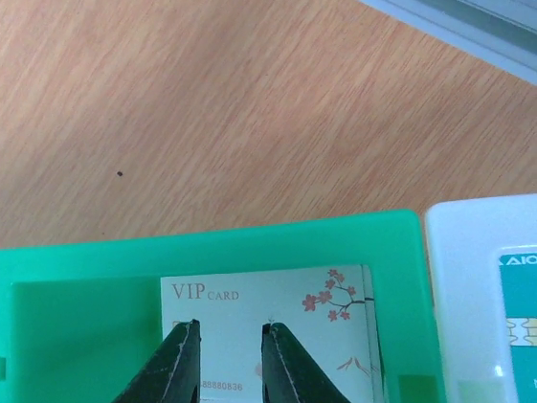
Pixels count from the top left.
Seen from the camera, to align the gripper with the teal card @ (519, 267), should I move the gripper left or right? Answer: Right
Which would be the incorrect pick if the instruction was 'take the one on the right in this view', the pale VIP card @ (321, 302) or the teal card @ (519, 267)? Answer: The pale VIP card
If someone blew on the green tray @ (37, 332) from the side facing away from the middle of the photo, which way would it drift in the image, right or left? Answer: Right
